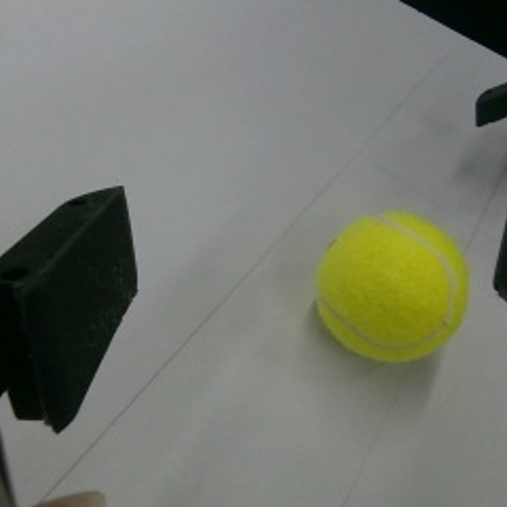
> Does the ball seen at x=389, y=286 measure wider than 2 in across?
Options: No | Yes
Yes
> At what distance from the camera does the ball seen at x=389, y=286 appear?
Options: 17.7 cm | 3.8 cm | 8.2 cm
17.7 cm
